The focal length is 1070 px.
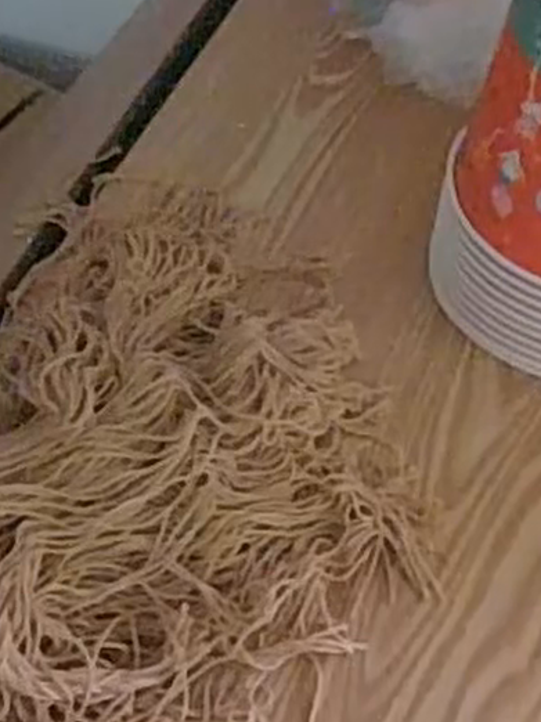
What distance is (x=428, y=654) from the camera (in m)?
0.513

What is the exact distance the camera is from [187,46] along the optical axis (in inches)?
31.65

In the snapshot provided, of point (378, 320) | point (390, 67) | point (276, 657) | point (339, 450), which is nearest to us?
point (276, 657)

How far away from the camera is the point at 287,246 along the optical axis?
0.657 m

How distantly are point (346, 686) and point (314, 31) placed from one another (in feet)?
1.597

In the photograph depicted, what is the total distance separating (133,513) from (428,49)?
0.387 m

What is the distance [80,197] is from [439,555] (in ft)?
1.096

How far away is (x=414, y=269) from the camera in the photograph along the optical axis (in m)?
0.656

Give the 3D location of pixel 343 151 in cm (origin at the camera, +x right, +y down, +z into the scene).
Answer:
(4.7, -13.7, 71.4)

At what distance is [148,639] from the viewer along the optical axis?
501mm

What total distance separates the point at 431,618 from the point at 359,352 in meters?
0.158

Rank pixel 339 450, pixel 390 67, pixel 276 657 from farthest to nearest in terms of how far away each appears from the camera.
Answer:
pixel 390 67, pixel 339 450, pixel 276 657

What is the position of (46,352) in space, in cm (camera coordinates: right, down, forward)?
(-11.7, -0.5, 55.3)

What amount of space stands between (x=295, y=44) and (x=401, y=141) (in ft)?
0.418

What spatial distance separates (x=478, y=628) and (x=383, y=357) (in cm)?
16.2

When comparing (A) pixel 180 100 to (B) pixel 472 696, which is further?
(A) pixel 180 100

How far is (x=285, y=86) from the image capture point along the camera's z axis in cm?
75.8

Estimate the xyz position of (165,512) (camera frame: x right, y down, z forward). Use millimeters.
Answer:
(-50, 72, 502)

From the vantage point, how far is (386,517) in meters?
0.530

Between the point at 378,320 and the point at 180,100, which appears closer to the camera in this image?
the point at 378,320

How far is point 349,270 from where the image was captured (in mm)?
649

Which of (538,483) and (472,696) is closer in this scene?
(472,696)

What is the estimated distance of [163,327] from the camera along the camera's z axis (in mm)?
584
